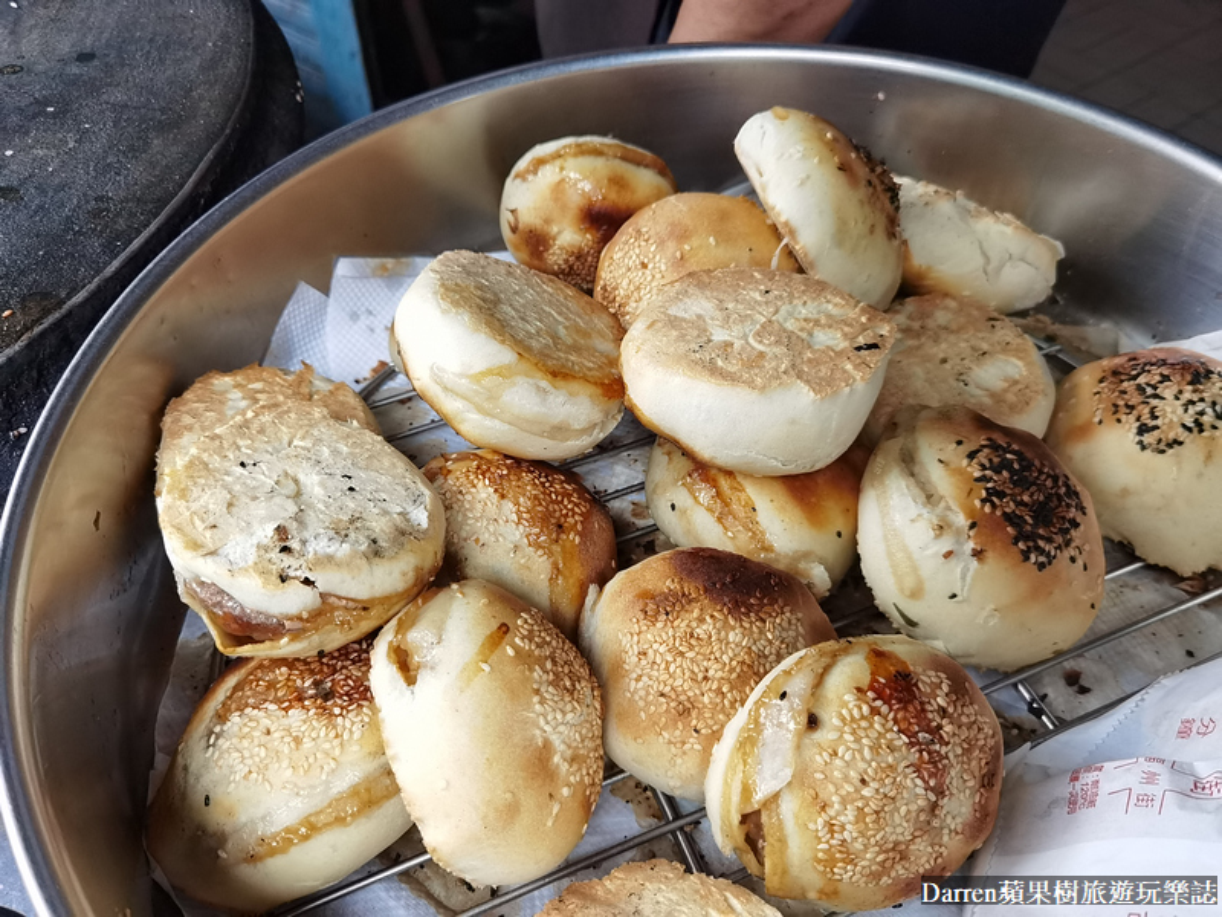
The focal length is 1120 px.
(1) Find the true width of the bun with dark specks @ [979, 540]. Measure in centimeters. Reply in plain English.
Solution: Side to side, the width of the bun with dark specks @ [979, 540] is about 8.4 centimeters.
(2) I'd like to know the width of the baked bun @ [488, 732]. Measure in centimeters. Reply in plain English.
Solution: The width of the baked bun @ [488, 732] is 5.9 centimeters.
